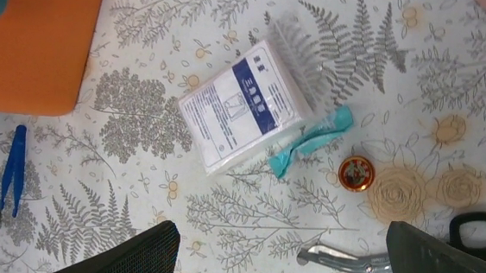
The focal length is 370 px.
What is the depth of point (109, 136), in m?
0.370
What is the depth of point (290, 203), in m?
0.297
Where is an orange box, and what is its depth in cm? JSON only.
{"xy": [3, 64], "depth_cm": 30.8}
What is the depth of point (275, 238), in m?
0.304
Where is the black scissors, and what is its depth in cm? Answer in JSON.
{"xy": [363, 266], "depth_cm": 27.3}
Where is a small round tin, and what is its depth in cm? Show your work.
Location: (356, 174)
Opposite edges: (343, 186), (369, 160)
Apparent size = sqrt((369 - 343)^2 + (186 - 160)^2) = 37 px
Actual size: about 2.6 cm
Depth = focal length * actual size / apparent size = 370 * 2.6 / 37 = 26.0 cm
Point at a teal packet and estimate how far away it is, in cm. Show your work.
Location: (336, 123)
Opposite edges: (273, 170), (351, 113)
Apparent size = sqrt((351 - 273)^2 + (170 - 113)^2) = 97 px
Actual size: about 7.4 cm
Depth = focal length * actual size / apparent size = 370 * 7.4 / 97 = 28.2 cm
